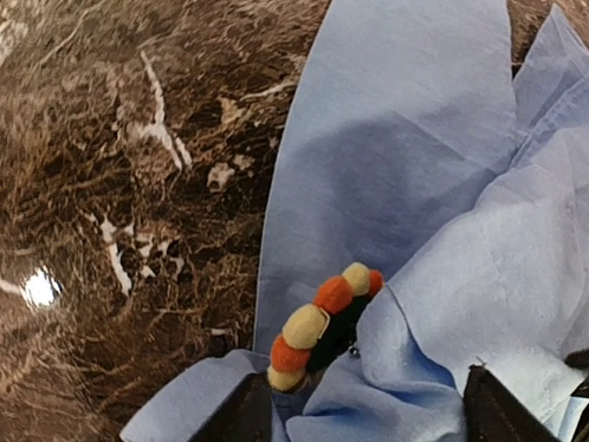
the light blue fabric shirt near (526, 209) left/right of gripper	right
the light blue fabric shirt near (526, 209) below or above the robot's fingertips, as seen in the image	above
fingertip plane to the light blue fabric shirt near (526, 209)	8.2 centimeters
